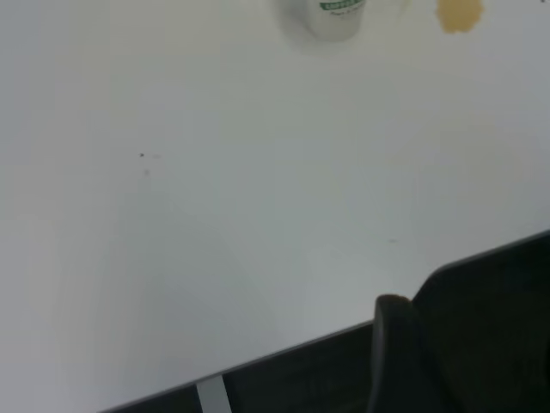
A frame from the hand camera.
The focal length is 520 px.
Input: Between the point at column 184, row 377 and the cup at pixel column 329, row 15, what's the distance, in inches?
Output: around 15.6 in
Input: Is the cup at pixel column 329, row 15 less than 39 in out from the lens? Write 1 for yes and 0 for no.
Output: 1
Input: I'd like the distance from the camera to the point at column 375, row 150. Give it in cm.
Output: around 54.4 cm
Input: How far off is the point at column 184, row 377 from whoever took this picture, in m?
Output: around 0.465 m
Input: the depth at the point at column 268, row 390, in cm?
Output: around 132.2 cm
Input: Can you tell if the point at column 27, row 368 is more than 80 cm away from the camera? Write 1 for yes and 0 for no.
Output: 0
